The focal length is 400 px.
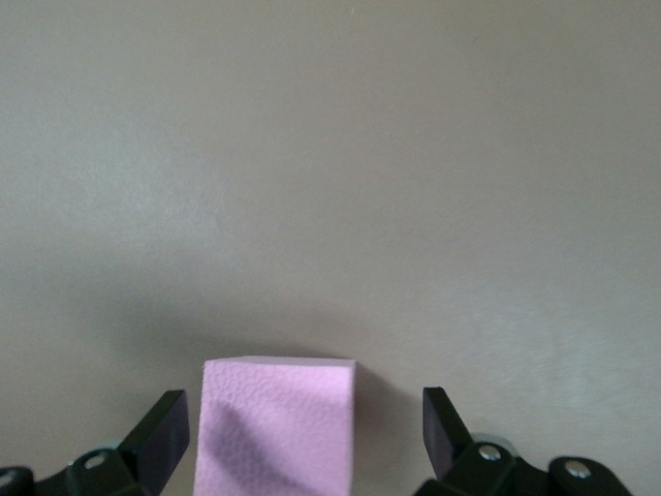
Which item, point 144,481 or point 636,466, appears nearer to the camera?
point 144,481

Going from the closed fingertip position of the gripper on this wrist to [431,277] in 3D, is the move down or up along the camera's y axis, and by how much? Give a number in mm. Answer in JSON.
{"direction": "up", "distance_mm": 44}

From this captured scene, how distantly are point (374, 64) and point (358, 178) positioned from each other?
7.6 centimetres

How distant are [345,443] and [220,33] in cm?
25.9

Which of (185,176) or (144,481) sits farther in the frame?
(185,176)

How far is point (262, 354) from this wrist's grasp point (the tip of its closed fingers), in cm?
6.4

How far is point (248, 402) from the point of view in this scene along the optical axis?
160 millimetres

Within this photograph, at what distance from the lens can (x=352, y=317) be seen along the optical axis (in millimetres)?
220

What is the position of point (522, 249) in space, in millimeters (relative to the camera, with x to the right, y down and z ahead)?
(104, 0, 219)

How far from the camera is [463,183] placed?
0.752 ft

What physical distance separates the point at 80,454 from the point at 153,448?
0.468ft

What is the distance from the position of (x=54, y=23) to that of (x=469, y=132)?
0.296m

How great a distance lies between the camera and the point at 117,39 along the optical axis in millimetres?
272

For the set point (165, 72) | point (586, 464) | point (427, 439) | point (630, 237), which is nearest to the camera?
point (586, 464)

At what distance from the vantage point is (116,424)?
0.728ft

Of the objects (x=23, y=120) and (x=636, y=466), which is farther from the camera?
(x=23, y=120)

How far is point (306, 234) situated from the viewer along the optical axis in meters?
0.232

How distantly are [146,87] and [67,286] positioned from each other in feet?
0.450

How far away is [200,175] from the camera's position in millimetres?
246

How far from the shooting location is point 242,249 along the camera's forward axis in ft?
0.768

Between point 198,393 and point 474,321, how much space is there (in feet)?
0.511

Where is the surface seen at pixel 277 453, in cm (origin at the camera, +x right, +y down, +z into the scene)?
(-2.2, 7.9, 15.5)

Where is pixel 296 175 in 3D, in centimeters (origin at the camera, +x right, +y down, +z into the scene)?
(-2.2, -4.5, 24.0)

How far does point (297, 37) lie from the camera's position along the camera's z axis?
26.0cm

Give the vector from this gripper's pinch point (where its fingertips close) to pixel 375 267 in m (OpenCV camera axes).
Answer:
(0.035, -0.050, 0.061)

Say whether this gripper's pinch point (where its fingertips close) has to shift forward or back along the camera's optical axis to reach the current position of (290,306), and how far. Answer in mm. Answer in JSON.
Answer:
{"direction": "forward", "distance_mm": 61}

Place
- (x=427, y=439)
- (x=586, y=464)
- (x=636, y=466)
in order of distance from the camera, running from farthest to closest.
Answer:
(x=636, y=466) → (x=427, y=439) → (x=586, y=464)
